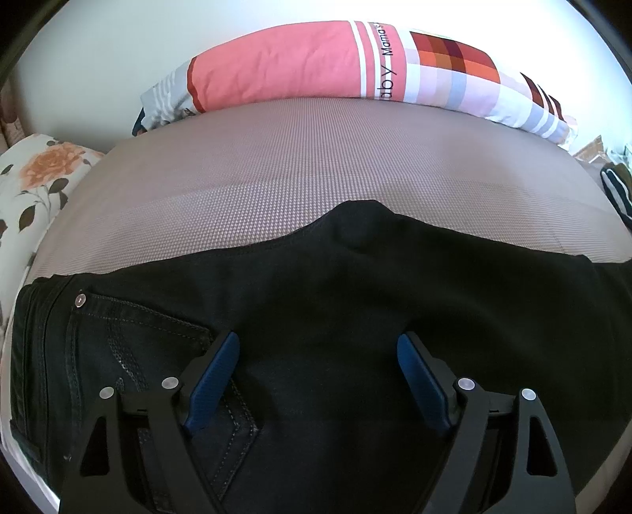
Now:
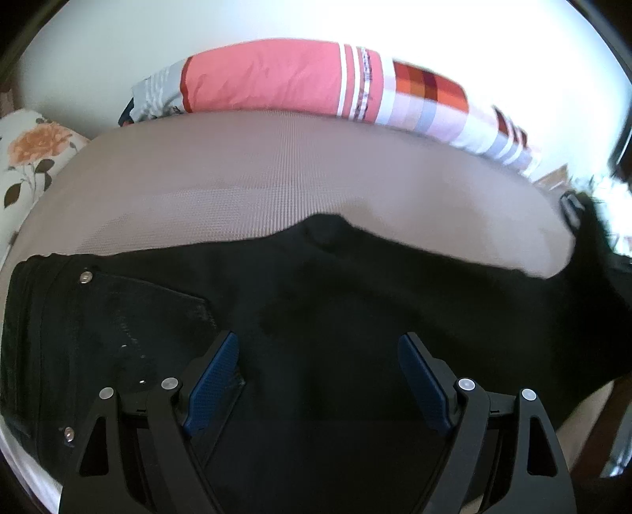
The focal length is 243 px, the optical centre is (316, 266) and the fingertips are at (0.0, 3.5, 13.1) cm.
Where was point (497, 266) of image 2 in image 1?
[549, 250]
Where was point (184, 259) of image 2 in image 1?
[191, 272]
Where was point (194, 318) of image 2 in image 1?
[198, 347]
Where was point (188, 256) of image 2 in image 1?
[196, 267]
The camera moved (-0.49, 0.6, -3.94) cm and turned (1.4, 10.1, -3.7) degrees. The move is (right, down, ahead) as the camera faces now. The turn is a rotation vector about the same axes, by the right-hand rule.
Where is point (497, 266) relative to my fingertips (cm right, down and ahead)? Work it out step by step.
Match in image 1: (549, 250)
Lens distortion: too large to triangulate
Depth ≈ 23.0 cm
Right of the camera ≈ 21.5 cm
Down from the camera ≈ 0.0 cm
Offset = (right, down, depth) - fingertips = (21.5, 0.0, 23.0) - (0.0, 3.5, 13.1) = (21.5, -3.5, 9.9) cm
If I closed now, would that point be between the fingertips? no
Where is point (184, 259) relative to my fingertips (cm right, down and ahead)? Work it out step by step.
Match in image 1: (191, 272)
Lens distortion: large, but it mostly cancels out here
With the camera's turn undone = (191, 272) rotated by (-1.4, -10.1, 3.7) degrees = (130, 268)
Parallax in x = 130 - 184 = -54 px
Pixels from centre = 130 - 316 = -186 px
Depth = (focal length · move right - pixels from centre · move ahead) / parallax = (243 · (-0.49) - (-186) · (-3.94)) / (-54) = (-119.07 - 732.84) / (-54) = -851.91 / (-54) = 15.8 cm
Right of the camera ≈ -9.6 cm
Down from the camera ≈ -0.5 cm
Offset = (right, down, depth) - fingertips = (-9.6, -0.5, 15.8) - (0.0, 3.5, 13.1) = (-9.6, -4.0, 2.7) cm
If I closed now, would that point be between the fingertips? no
